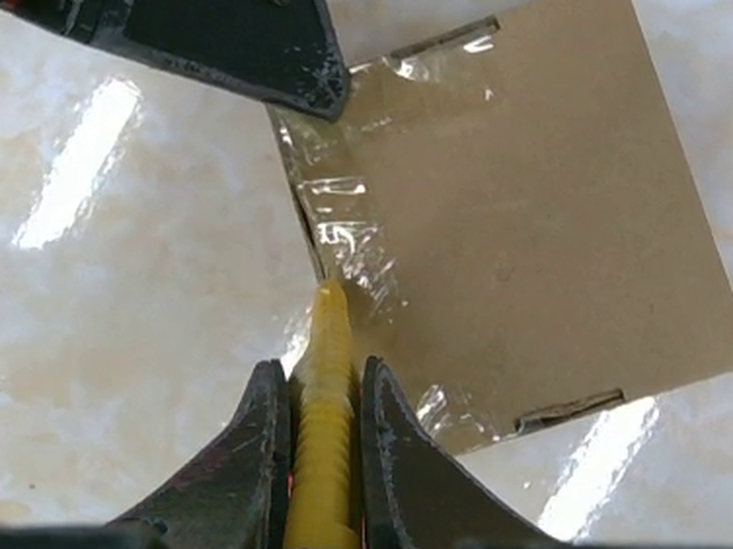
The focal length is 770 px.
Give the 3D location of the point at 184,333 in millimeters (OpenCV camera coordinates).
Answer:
(-66, 21, 274)

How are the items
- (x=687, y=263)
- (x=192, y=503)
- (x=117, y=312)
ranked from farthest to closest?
(x=117, y=312), (x=687, y=263), (x=192, y=503)

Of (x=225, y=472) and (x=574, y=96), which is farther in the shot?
(x=574, y=96)

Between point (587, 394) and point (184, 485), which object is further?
point (587, 394)

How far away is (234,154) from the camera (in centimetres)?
27.3

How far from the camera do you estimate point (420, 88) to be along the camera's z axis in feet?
0.681

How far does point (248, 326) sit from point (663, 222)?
0.470 ft

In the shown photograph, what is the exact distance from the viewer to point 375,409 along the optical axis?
0.116m

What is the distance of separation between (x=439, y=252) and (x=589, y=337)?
46 mm

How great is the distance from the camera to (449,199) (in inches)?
8.10

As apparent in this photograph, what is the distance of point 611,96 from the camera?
20.2 centimetres

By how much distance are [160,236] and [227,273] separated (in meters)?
0.028

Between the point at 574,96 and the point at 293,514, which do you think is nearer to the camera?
the point at 293,514

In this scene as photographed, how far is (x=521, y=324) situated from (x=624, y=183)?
0.150 feet

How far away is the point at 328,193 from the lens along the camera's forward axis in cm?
20.8

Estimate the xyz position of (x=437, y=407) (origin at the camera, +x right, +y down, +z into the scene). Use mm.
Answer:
(19, 36, 204)

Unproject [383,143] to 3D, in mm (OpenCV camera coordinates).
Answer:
(4, -36, 208)

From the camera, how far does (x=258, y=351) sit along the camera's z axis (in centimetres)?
27.2

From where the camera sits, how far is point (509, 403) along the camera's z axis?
204 millimetres

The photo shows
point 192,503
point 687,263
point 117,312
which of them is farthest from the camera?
point 117,312

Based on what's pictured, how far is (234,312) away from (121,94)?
0.294ft

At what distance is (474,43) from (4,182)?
0.181 meters

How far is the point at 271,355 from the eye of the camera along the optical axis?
0.272m
